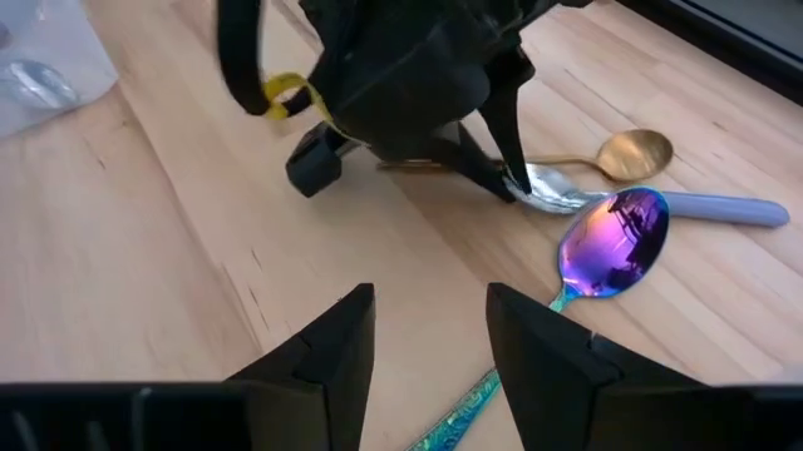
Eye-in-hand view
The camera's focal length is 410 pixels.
lateral correction for the silver spoon at (34, 83)	Left.
left/right shift for the gold spoon at (634, 155)	14.4 centimetres right.
jaw tips to the lavender handle at (740, 211) forward along the gripper's pointing direction	12.6 centimetres.
the gold spoon at (634, 155) up/down offset (gripper frame)	0.7 centimetres up.
